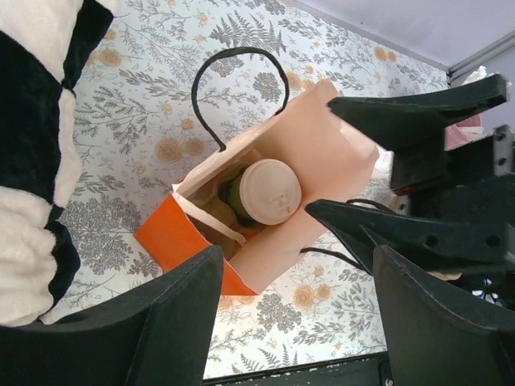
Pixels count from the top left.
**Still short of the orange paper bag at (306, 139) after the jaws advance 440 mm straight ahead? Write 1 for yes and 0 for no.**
0

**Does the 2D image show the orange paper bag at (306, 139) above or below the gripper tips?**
above

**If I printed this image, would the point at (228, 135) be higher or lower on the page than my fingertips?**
higher

